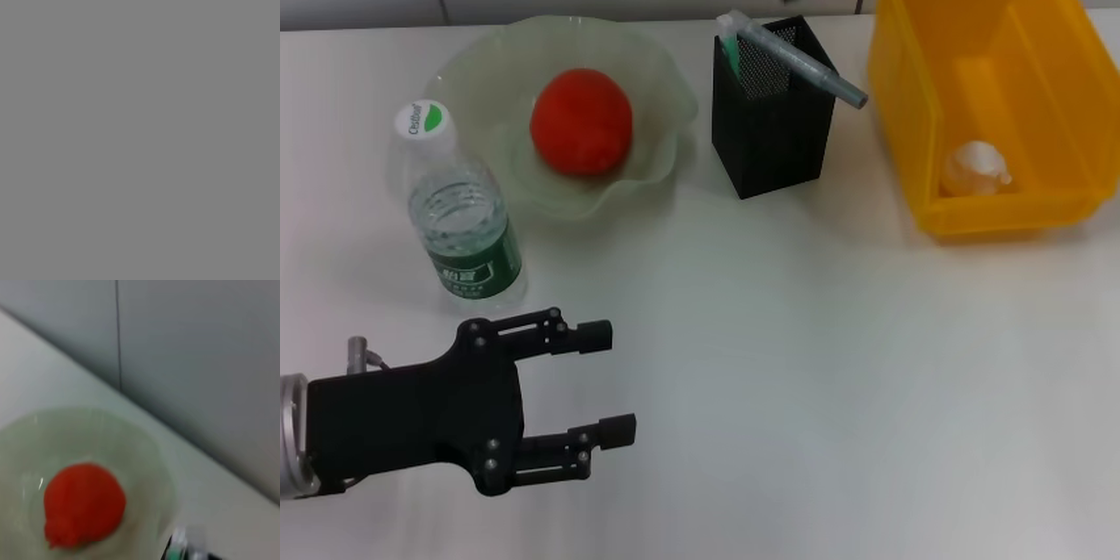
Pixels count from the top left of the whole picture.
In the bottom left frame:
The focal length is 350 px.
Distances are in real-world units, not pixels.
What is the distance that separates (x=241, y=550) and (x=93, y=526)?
16.1cm

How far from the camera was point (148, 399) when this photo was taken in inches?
21.05

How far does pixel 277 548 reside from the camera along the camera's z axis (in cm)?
38.0

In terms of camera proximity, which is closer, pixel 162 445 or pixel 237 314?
pixel 237 314

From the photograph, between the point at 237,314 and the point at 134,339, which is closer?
the point at 237,314

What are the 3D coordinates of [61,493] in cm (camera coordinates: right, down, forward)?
(-7.7, 7.2, 35.0)

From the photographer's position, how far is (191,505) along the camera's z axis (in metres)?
0.41

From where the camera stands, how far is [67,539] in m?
0.34

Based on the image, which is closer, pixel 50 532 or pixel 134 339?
pixel 50 532

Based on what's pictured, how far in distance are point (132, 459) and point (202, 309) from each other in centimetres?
18.2

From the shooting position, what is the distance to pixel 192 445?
514mm

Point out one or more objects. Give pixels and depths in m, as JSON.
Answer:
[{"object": "orange", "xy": [84, 504], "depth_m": 0.343}]

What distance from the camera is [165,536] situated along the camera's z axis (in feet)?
1.27

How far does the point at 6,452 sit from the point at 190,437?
0.25m

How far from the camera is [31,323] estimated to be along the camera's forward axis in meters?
0.64

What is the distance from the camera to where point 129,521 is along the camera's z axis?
385 millimetres

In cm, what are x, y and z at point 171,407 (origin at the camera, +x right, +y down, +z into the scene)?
(4.6, -1.7, 50.5)

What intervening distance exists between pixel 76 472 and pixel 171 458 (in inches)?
5.61
